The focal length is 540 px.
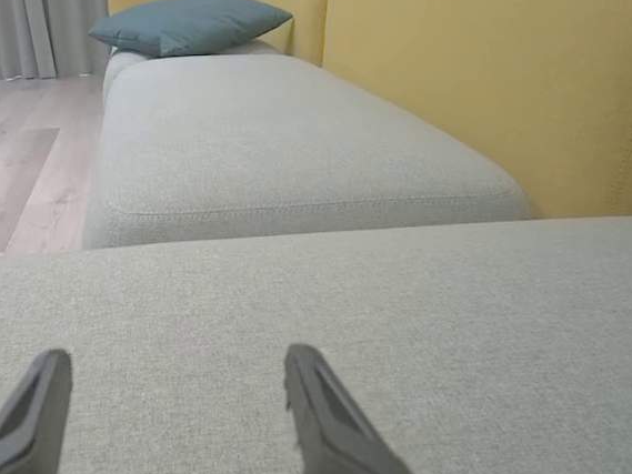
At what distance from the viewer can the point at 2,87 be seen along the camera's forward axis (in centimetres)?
307.3

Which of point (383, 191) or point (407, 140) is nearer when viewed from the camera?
point (383, 191)

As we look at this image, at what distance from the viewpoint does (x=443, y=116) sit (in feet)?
3.398

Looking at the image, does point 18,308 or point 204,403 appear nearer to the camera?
point 204,403

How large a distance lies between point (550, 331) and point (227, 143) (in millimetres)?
514

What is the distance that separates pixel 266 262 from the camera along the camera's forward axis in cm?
43.0

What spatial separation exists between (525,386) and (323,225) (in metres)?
0.392

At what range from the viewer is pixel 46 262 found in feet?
1.393

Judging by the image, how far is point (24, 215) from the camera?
1.399 m

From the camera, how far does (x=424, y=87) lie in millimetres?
1100

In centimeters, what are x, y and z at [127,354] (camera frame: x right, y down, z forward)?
(-10.8, 6.8, 29.9)

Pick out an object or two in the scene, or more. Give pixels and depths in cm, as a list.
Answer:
- teal pillow (188, 21): 165.7 cm

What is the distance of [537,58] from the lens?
828mm

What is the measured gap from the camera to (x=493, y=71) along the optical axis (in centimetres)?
91.2

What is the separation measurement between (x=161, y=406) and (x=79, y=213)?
130.6 cm

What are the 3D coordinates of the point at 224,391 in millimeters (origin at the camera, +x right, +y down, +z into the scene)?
(-46, 81, 279)

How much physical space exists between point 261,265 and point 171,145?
0.401m

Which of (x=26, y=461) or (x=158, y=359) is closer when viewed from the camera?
(x=26, y=461)
